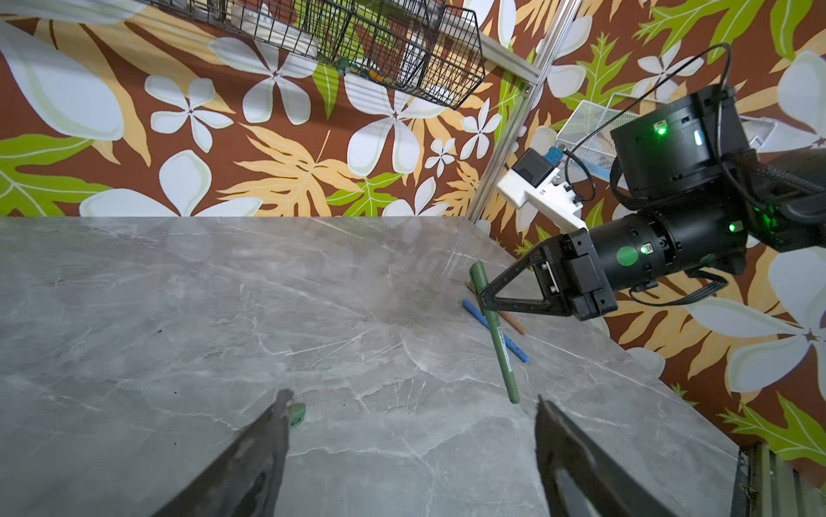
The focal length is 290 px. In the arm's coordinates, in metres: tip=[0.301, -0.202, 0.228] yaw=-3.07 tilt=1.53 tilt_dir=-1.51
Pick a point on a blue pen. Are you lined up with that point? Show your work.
Blue pen: pixel (469, 306)
Going straight down, the gripper lands: below the image
Error right in the image ≈ 0.181 m
Error up in the image ≈ 0.357 m
Image right, in the arm's axes = (cos(yaw), sin(yaw)) = (cos(-3.07), sin(-3.07)) = (-0.997, -0.072)
Image up, in the arm's axes = (-sin(yaw), cos(yaw)) = (0.072, -0.997)
Move = error right × image right + error up × image up = 0.181 × (-0.997, -0.072) + 0.357 × (0.072, -0.997) = (-0.155, -0.369) m
Goal = tip + move = (0.301, -0.202) + (-0.155, -0.369) = (0.146, -0.571) m
Distance to move = √((-0.155)² + (-0.369)²) = 0.400 m
Lined up (within 0.02 m)? 0.400 ≥ 0.02, so no
